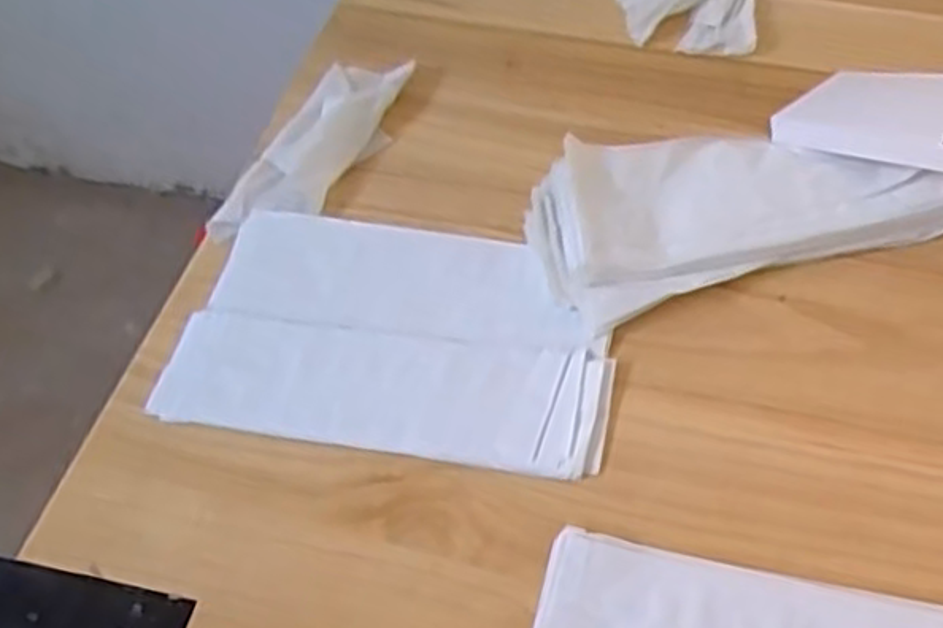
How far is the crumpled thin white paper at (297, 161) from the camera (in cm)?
67.4
